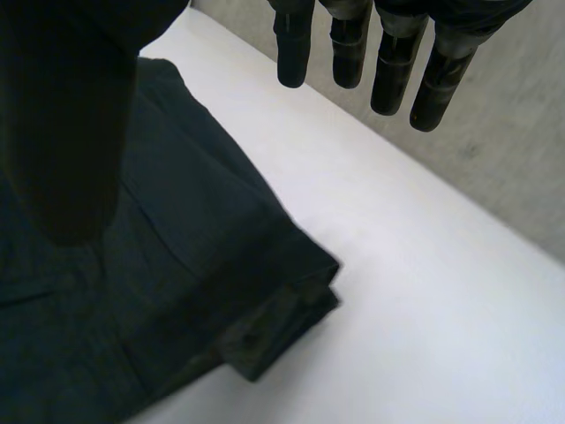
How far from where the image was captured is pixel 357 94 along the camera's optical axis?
72.0cm

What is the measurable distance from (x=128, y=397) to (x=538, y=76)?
0.673 metres

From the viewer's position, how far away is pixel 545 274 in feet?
1.753

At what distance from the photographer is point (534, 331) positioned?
406 mm

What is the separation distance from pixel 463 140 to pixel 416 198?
180mm

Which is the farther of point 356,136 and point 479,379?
point 356,136

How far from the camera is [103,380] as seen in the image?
198 mm

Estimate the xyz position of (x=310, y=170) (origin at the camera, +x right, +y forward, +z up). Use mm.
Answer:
(42, 472, 52)

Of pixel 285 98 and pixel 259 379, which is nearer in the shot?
pixel 259 379

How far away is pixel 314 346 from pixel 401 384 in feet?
0.252

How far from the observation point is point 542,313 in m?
0.447

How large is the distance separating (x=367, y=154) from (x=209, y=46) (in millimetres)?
396

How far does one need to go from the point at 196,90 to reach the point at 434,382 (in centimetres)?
48.0

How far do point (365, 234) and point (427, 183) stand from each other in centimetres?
28.0

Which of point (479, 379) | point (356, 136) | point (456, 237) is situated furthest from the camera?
point (356, 136)

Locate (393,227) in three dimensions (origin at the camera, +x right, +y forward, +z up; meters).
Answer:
(0.144, 0.441, -0.023)

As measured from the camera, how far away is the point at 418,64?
0.633m

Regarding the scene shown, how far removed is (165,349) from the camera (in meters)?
0.219

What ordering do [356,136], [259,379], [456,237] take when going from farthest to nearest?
[356,136]
[456,237]
[259,379]

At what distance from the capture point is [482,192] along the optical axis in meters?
0.628

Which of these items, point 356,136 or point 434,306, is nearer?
point 434,306

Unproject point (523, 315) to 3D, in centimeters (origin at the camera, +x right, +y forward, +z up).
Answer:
(29.8, 42.2, -13.1)

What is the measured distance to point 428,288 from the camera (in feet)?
1.233
